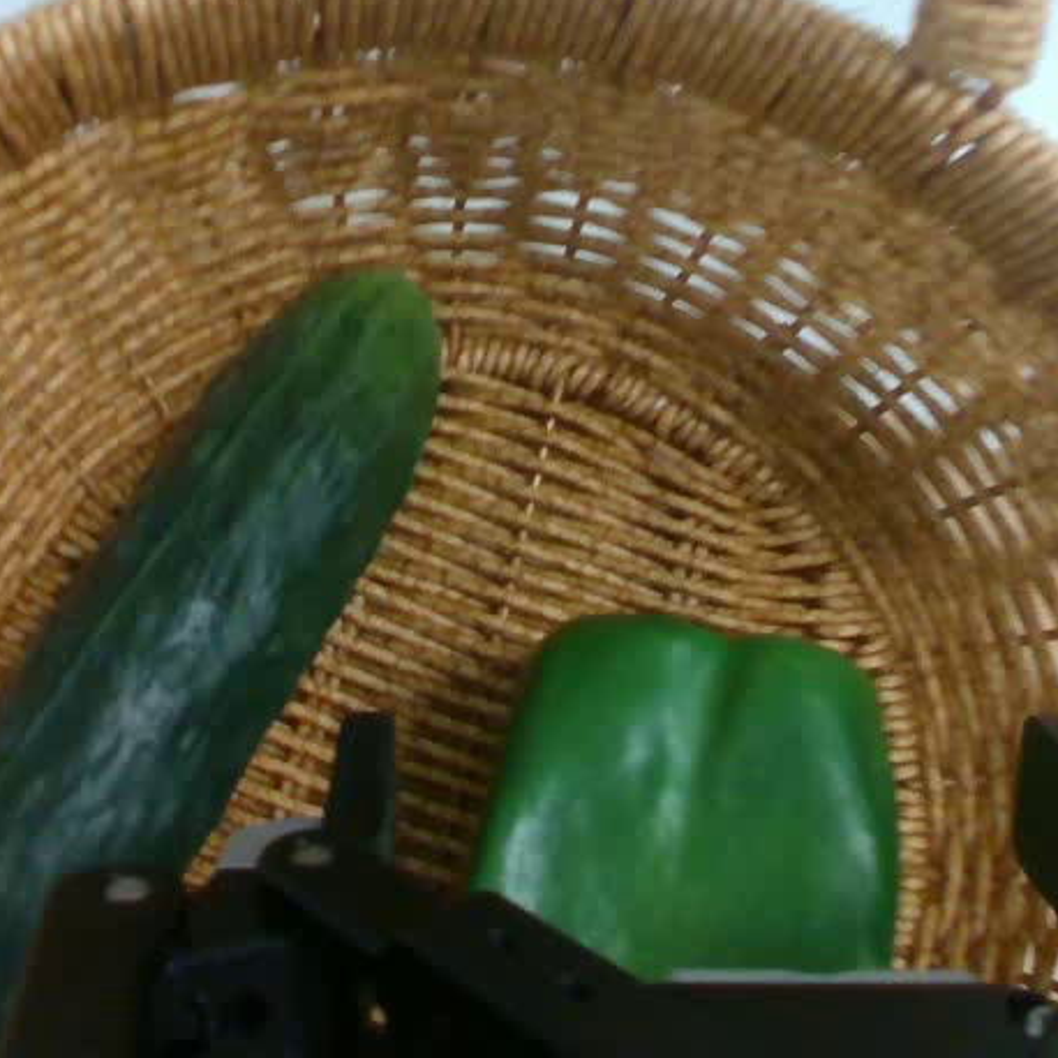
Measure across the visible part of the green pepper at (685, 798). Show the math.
Actual size: about 5.9 cm
Edges: (493, 798), (895, 798)
Size in the image = 895 - 493 = 402 px
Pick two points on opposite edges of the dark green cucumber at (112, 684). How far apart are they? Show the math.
Actual size: about 3.9 cm
Edges: (42, 636), (242, 773)
Size in the image = sqrt((242 - 42)^2 + (773 - 636)^2) = 242 px
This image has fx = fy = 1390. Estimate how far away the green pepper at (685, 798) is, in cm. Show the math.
Depth = focal length * actual size / size in the image = 1390 * 5.9 / 402 = 20.4 cm
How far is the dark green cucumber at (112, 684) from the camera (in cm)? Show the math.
Depth = focal length * actual size / size in the image = 1390 * 3.9 / 242 = 22.4 cm
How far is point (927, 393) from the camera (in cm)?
24.3
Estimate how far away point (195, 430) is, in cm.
24.5
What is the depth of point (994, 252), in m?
0.226
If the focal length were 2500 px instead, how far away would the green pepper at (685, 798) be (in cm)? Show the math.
Depth = focal length * actual size / size in the image = 2500 * 5.9 / 402 = 36.7 cm
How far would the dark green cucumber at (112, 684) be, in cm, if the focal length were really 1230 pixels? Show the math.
Depth = focal length * actual size / size in the image = 1230 * 3.9 / 242 = 19.8 cm
